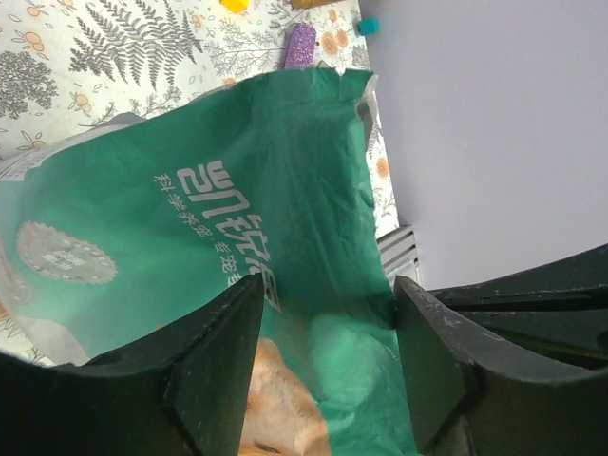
### For point <249, 418> and point <387, 256>, which is farther from the camera? Answer in a sentence.
Comparing point <387, 256> and point <249, 418>, the more distant object is point <387, 256>.

### Not the pixel distance, the real one: how far is point <387, 256> from point <351, 284>? Answer in a sentence.
The 3D distance between point <387, 256> and point <351, 284> comes to 65.7 cm.

### Find the real distance, not the image one, between point <249, 418> and point <328, 432>. Answer in a sentence.
The straight-line distance between point <249, 418> and point <328, 432> is 3.7 cm.

### Give me the depth of point <539, 320>. Answer in a sentence.
Measured from the camera, point <539, 320> is 13.1 cm away.

### point <351, 284> further than 30 cm from cam
No.

### What distance separates point <460, 297> from the camera? Answer in a sentence.
From where the picture was taken, point <460, 297> is about 14.7 cm away.

### distance from camera to point <328, 432>? Answer in a sentence.
From the lens, point <328, 432> is about 18.6 cm away.

### How far does the camera sit from point <541, 59>? Answer in a sentence.
Along the camera's viewing axis, point <541, 59> is 61.1 cm out.

